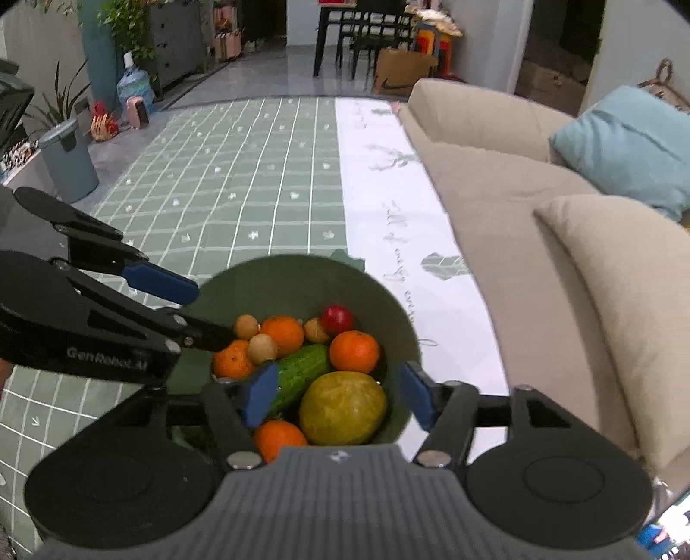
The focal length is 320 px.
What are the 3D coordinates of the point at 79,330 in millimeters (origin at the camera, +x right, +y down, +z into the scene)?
(-81, 12, 76)

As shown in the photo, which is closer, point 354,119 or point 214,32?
point 354,119

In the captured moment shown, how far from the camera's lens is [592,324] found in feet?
1.070

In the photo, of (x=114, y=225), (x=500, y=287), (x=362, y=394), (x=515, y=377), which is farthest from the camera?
(x=114, y=225)

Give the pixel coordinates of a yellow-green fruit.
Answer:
(343, 407)

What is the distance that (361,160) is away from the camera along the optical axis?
0.554m

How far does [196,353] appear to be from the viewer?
0.834 ft

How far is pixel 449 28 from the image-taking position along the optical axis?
1785 mm

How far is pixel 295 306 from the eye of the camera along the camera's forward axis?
0.302 metres

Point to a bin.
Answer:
(69, 160)

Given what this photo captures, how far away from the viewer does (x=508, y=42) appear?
1462 mm

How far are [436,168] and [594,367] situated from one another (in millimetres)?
439

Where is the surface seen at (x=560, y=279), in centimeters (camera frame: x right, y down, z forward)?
(30.7, -1.6, 37.5)

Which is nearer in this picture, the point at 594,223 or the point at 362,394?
the point at 362,394

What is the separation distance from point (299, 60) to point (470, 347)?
3.905 m

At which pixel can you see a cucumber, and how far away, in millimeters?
(302, 373), 249 millimeters

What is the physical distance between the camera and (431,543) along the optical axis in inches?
1.37

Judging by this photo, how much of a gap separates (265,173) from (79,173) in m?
1.345

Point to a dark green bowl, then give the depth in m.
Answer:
[298, 276], 0.287 m

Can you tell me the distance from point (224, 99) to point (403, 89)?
53.73 inches

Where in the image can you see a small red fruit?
(337, 318)

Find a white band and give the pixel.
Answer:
(388, 207)

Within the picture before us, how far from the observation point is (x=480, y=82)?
1.793m
